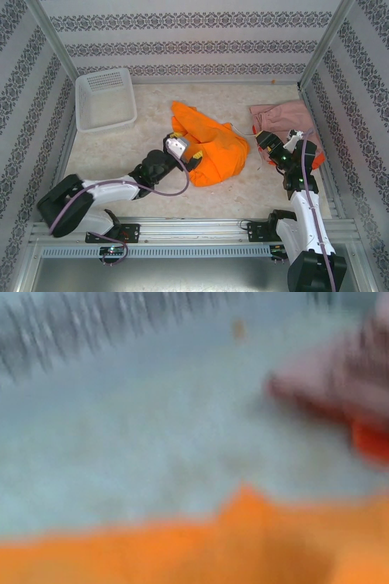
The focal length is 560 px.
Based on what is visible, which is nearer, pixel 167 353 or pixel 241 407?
pixel 241 407

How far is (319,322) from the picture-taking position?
0.72 metres

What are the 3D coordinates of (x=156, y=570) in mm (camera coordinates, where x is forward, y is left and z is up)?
(311, 22, -75)

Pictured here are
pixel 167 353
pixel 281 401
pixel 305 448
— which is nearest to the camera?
pixel 305 448

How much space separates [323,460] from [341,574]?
28.7 cm

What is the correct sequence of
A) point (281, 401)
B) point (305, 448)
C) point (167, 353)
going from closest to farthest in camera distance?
point (305, 448), point (281, 401), point (167, 353)

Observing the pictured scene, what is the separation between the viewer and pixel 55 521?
42.5cm

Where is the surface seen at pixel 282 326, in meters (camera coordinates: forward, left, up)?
(0.724, -0.115, 0.144)

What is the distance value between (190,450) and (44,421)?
17.1 cm

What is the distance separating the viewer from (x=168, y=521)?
40.8 centimetres

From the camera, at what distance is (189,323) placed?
0.71 m

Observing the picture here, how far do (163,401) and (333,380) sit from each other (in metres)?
0.19

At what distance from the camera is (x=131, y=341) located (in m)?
0.66

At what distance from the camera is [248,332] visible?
0.77 meters

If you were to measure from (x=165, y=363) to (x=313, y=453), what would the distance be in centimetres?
26.2

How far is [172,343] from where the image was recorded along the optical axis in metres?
0.70

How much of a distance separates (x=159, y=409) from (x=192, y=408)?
3.3cm

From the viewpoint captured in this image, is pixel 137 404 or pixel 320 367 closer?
pixel 320 367

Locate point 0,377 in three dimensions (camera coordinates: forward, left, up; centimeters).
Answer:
(57.8, 19.5, 6.1)

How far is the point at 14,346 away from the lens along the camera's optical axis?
577 mm

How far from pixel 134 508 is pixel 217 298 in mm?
385

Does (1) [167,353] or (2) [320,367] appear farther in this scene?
(1) [167,353]

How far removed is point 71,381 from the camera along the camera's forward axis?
0.63m
